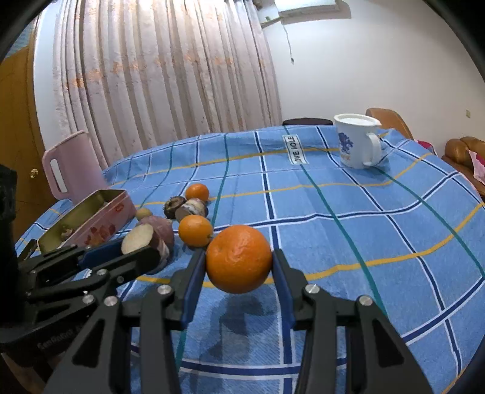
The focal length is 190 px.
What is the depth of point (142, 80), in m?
0.969
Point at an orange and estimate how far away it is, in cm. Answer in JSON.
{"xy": [238, 256], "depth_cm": 10.2}
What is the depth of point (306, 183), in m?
0.276
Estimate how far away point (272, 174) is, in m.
0.328
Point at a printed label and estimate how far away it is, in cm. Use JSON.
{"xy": [293, 147], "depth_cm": 38.5}
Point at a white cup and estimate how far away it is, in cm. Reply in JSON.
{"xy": [361, 151], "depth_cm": 27.9}
